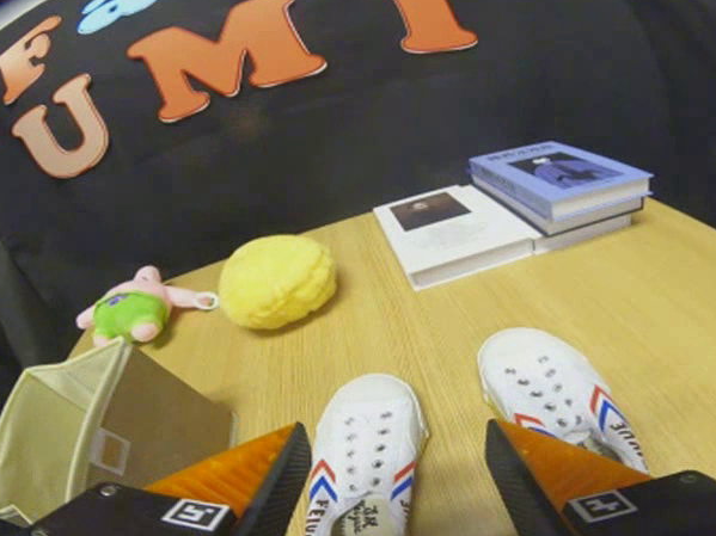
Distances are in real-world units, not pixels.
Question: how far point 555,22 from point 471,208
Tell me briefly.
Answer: Around 525 millimeters, point to point.

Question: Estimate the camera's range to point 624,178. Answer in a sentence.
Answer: That's 349 millimeters.

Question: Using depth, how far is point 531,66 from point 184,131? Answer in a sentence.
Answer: It comes to 722 millimeters.

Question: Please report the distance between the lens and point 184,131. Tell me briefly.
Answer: 612 millimeters or so.

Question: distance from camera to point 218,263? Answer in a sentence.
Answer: Its depth is about 685 millimeters.

